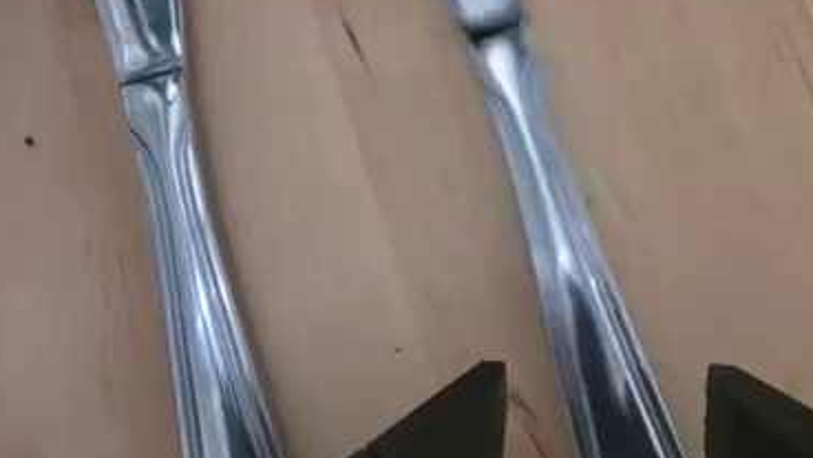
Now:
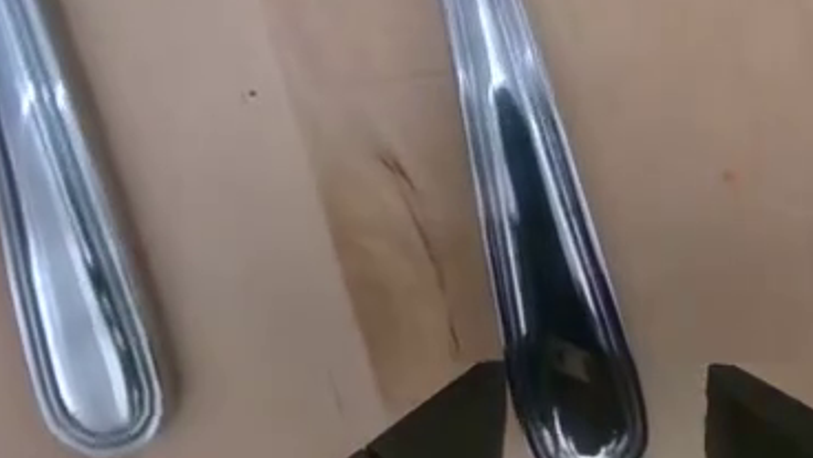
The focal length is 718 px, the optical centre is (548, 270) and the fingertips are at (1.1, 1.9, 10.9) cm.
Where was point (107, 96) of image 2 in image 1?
[274, 345]
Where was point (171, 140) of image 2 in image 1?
[329, 390]
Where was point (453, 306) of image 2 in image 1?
out of view
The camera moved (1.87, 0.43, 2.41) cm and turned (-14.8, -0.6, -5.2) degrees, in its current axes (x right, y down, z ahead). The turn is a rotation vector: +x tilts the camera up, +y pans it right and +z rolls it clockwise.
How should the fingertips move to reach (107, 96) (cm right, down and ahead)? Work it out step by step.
Match in image 1: (274, 345)
Lens distortion: small
Corrected for the turn = (274, 345) rotated by (14.8, 0.6, 5.2) degrees = (282, 134)
Parallax in x = 282 - 107 = 175 px
Pixels from centre = 282 - 548 = -266 px
Depth = (focal length · move right - pixels from centre · move ahead) / parallax = (718 · 1.87 - (-266) · 2.41) / 175 = (1342.66 - (-641.06)) / 175 = 1983.72 / 175 = 11.3 cm
Right of the camera = (x - centre x) · depth / focal length = (107 - 548) · 11.3 / 718 = -6.9 cm
Down from the camera = (y - centre y) · depth / focal length = (96 - 270) · 11.3 / 718 = -2.7 cm
Offset = (right, down, depth) - fingertips = (-6.9, -2.7, 11.3) - (1.1, 1.9, 10.9) = (-8.0, -4.6, 0.4) cm
Between the fingers? no
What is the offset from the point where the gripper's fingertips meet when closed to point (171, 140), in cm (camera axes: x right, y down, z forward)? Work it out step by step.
Match in image 1: (329, 390)
Lens distortion: small
Corrected for the turn = (329, 390) rotated by (14.8, 0.6, 5.2) degrees = (337, 184)
Parallax in x = 337 - 171 = 166 px
Pixels from centre = 337 - 548 = -211 px
Depth = (focal length · move right - pixels from centre · move ahead) / parallax = (718 · 1.87 - (-211) · 2.41) / 166 = (1342.66 - (-508.51)) / 166 = 1851.17 / 166 = 11.2 cm
Right of the camera = (x - centre x) · depth / focal length = (171 - 548) · 11.2 / 718 = -5.9 cm
Down from the camera = (y - centre y) · depth / focal length = (140 - 270) · 11.2 / 718 = -2.0 cm
Offset = (right, down, depth) - fingertips = (-5.9, -2.0, 11.2) - (1.1, 1.9, 10.9) = (-7.0, -3.9, 0.3) cm
Between the fingers? no
